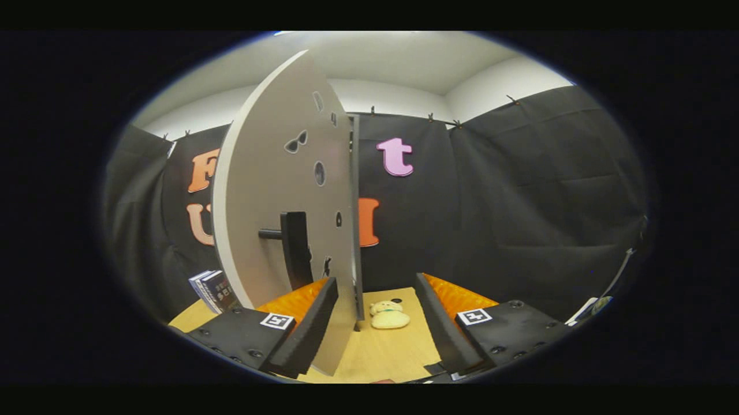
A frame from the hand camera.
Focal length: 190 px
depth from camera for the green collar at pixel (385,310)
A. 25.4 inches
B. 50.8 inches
A. 25.4 inches
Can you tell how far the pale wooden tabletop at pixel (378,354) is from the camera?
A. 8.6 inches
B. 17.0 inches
B. 17.0 inches
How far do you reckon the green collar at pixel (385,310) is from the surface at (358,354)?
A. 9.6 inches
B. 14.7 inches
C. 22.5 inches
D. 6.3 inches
A. 9.6 inches
